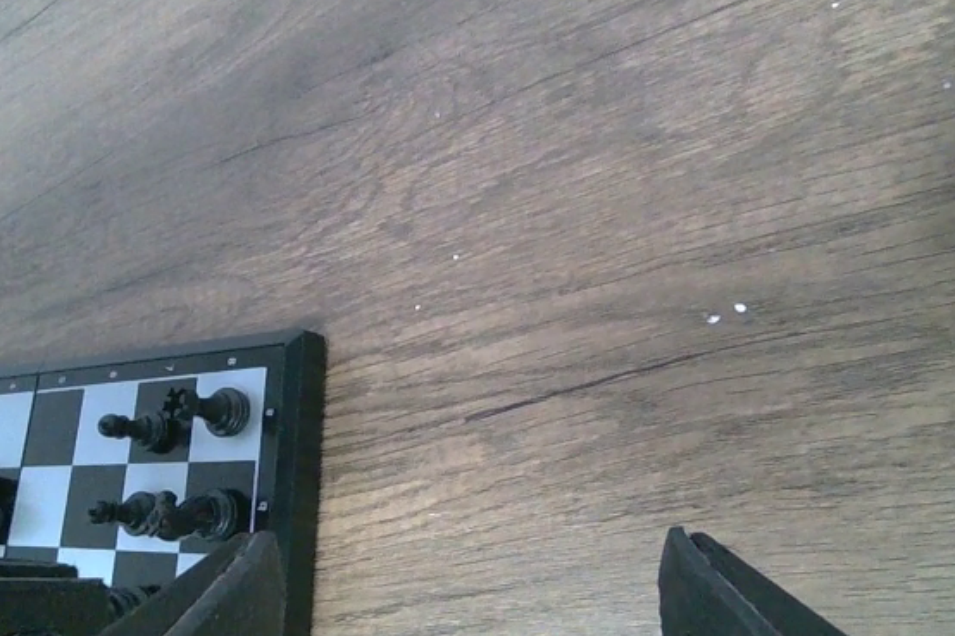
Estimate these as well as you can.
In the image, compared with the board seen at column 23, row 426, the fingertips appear lower.
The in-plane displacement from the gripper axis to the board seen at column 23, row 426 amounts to 19 centimeters to the left and 9 centimeters down.
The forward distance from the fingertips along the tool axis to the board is 17 centimeters.
